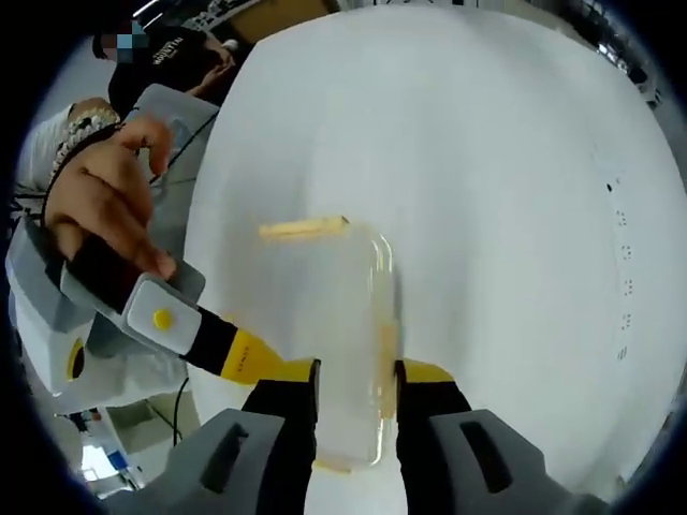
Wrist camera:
Q: Of the two, point (228, 368) and point (396, 176), which one is farther back?
A: Point (396, 176)
Q: Guess how far point (432, 121) is from the lens. (Unit: metres)
A: 0.197 metres
Q: Need the farther of point (242, 193) and point (369, 281) from the camera.
A: Point (242, 193)
Q: Point (228, 368) to point (349, 431), how far? (Unit: metres)
A: 0.168 metres
Q: From this vantage point, how far off is point (350, 335)? (Unit: metres)
A: 0.195 metres
Q: I'm checking: point (349, 431) further than 0.38 metres from the camera? (yes/no)
A: No
